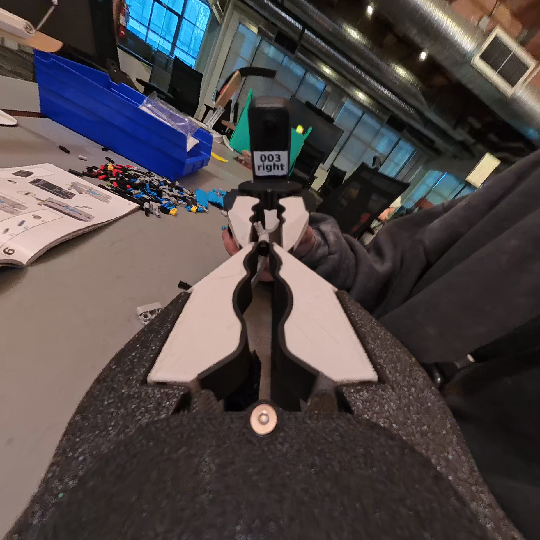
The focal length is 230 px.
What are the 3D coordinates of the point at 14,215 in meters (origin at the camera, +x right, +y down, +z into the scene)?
(-0.234, -0.050, 0.211)

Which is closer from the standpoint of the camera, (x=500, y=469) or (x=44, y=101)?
(x=500, y=469)

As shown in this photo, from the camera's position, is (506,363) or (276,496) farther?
(506,363)

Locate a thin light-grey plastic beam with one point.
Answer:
(257,273)

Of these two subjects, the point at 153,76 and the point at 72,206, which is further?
the point at 153,76

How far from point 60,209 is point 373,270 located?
0.418 meters

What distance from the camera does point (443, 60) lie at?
2997 mm

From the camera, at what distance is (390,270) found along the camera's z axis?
0.379m

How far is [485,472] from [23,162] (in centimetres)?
57.8

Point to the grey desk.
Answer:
(114,278)

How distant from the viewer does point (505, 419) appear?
0.194m

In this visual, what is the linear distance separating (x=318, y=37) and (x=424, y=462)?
666.9 cm

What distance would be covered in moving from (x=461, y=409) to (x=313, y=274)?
238 millimetres

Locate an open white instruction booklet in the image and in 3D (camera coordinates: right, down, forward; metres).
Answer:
[42, 205], at (-0.239, -0.068, 0.242)

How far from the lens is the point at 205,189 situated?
0.571m

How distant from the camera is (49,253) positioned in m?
0.215

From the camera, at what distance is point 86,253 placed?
0.237 metres

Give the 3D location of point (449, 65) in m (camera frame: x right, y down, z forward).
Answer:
(2.306, -2.633, 3.014)

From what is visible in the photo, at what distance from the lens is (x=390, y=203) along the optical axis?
3.935ft

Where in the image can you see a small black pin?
[262, 248]

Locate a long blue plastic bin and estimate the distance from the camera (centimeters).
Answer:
[117, 123], 44.2 centimeters

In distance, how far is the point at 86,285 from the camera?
8.24 inches
